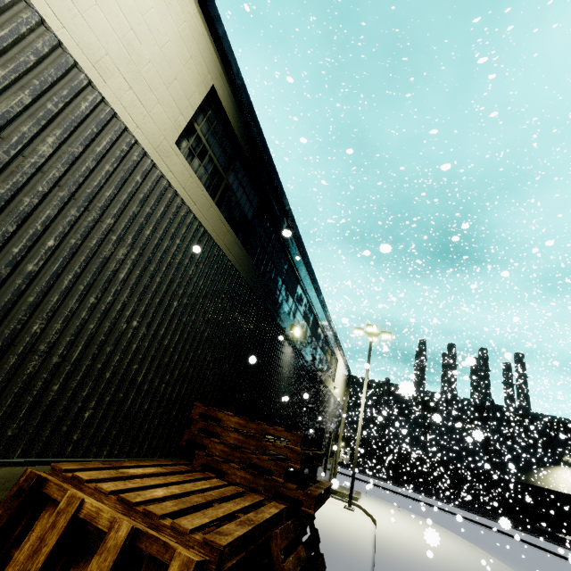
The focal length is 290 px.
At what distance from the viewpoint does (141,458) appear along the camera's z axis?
3.98m

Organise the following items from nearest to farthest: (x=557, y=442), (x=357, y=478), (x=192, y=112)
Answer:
(x=192, y=112)
(x=357, y=478)
(x=557, y=442)

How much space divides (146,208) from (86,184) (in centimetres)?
78

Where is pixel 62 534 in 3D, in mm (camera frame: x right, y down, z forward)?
(-1760, 1972, 2258)

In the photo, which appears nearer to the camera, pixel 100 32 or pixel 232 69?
pixel 100 32

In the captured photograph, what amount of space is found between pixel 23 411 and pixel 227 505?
221 cm

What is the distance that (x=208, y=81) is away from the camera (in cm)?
456

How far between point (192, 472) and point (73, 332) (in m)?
2.71

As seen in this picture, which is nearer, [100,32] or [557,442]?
[100,32]

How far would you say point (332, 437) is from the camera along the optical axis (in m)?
18.5

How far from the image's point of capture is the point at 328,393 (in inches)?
631

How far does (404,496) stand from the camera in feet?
94.1

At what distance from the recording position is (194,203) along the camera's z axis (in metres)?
4.51

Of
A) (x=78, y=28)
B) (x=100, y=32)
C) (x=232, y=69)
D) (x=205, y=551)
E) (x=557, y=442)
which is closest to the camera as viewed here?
(x=205, y=551)

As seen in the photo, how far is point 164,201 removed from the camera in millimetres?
3959

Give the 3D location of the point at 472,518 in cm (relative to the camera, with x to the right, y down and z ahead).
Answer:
(1629, 2033, 2488)

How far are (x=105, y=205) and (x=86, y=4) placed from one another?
1919mm

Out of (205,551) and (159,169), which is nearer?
(205,551)

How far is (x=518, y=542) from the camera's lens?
21.4 m

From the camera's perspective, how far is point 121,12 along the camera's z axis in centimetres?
316

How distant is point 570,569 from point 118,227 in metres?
29.3

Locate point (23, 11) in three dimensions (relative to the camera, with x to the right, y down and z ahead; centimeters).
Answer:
(-219, -230, 239)

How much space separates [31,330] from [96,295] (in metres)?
0.67
